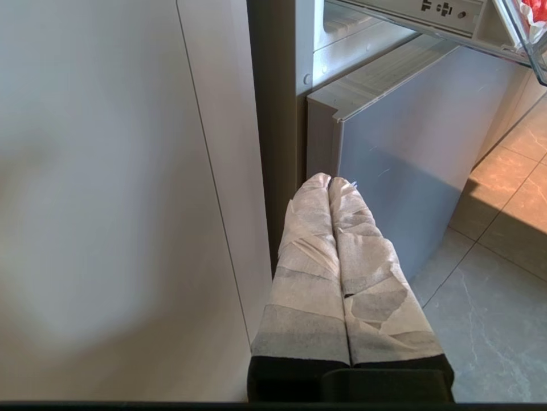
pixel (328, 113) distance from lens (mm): 375
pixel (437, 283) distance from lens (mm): 1117
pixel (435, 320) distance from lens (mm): 1040
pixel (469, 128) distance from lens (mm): 717
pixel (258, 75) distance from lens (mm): 394
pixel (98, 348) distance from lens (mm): 391
